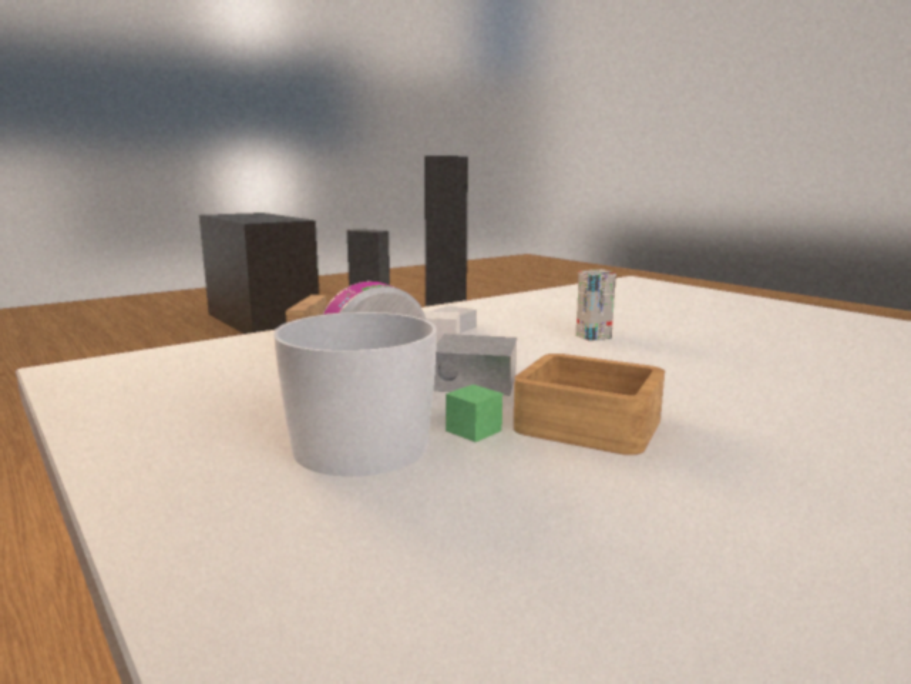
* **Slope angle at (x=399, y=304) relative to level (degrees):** 89
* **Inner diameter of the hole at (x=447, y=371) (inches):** 0.7
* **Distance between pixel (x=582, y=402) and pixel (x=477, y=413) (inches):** 2.7
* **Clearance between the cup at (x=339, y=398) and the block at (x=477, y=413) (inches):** 0.5
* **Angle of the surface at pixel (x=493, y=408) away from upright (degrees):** 0
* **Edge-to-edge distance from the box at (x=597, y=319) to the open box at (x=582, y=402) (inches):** 7.2
